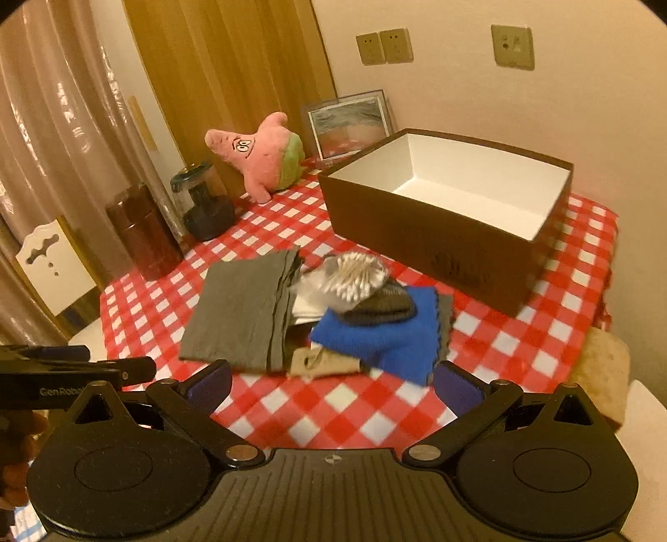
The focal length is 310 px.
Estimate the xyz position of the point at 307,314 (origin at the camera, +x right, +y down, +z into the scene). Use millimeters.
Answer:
(-30, 32, 377)

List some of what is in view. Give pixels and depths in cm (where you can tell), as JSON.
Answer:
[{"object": "blue cloth", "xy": [384, 341], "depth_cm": 31.9}, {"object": "open brown box", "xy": [450, 208]}]

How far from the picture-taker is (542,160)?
379mm

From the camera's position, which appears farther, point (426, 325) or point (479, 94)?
point (479, 94)

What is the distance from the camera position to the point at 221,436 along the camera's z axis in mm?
61

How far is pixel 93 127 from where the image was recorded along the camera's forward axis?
938 mm

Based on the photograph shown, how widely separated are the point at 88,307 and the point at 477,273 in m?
1.657

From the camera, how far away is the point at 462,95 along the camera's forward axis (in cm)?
54.5

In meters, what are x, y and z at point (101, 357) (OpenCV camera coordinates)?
(-0.922, 0.276, 0.968)

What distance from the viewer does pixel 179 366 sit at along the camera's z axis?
0.405 meters

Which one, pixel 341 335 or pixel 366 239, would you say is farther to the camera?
pixel 366 239

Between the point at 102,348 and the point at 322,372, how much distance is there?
3.781 feet

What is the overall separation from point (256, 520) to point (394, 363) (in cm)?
29.2

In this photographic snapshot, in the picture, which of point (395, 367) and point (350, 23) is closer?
point (395, 367)

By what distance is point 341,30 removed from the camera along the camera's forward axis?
63.7 centimetres

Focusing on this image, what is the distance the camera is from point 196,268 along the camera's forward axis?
1.918ft

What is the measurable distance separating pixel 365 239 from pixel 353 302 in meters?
0.189

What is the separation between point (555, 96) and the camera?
15.10 inches
